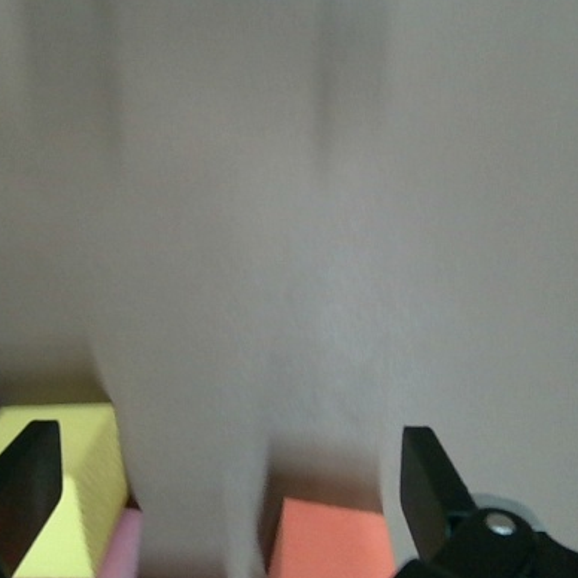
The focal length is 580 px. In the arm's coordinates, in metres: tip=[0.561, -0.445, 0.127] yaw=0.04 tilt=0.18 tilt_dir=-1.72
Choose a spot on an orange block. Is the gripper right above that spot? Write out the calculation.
Orange block: pixel (331, 547)
Spot straight below the gripper: (256, 290)
Offset right in the image ≈ 0.037 m
Offset up in the image ≈ -0.133 m
Image right, in the arm's axes = (cos(yaw), sin(yaw)) = (cos(0.04), sin(0.04)) = (0.999, 0.040)
Image up, in the arm's axes = (-sin(yaw), cos(yaw)) = (-0.040, 0.999)
Move = offset right × image right + offset up × image up = 0.037 × (0.999, 0.040) + (-0.133) × (-0.040, 0.999) = (0.042, -0.131) m
Target = tip + move = (0.561, -0.445) + (0.042, -0.131) = (0.603, -0.576) m
Length of the move = √(0.042² + (-0.131)²) = 0.138 m
Lined up (within 0.02 m)? 0.138 ≥ 0.02, so no
